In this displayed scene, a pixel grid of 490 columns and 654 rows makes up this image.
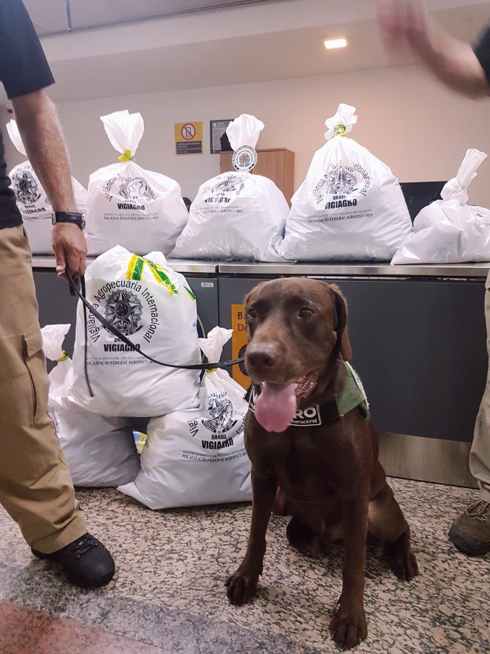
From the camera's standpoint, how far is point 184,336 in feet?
5.29

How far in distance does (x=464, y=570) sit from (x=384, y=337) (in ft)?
2.46

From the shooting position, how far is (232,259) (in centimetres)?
197

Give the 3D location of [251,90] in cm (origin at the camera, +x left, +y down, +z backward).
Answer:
(-8, -289, -550)

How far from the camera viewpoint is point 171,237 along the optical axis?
80.7 inches

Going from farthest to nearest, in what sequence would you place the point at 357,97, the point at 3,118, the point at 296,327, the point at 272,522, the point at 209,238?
1. the point at 3,118
2. the point at 357,97
3. the point at 209,238
4. the point at 272,522
5. the point at 296,327

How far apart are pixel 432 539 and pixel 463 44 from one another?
4.33ft

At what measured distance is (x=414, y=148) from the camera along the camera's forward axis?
5.06 metres

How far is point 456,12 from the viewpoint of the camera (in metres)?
0.91

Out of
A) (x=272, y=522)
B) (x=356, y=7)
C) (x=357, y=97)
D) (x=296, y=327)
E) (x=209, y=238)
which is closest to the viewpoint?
(x=296, y=327)

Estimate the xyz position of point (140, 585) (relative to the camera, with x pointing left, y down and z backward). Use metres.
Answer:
(0.28, 0.68, -1.20)

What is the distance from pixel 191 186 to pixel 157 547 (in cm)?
534

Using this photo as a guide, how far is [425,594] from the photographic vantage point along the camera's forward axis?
3.83 feet

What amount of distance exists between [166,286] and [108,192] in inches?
24.8

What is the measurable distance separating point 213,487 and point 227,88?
17.7 feet

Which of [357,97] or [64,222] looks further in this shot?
[357,97]

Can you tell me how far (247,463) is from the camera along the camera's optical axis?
154cm

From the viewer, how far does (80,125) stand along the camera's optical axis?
20.7ft

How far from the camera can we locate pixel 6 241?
1062mm

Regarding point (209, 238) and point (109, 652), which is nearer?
point (109, 652)

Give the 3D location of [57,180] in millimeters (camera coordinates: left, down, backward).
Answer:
(528, -411, -1270)

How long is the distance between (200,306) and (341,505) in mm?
1012

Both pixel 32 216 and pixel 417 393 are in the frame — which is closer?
pixel 417 393
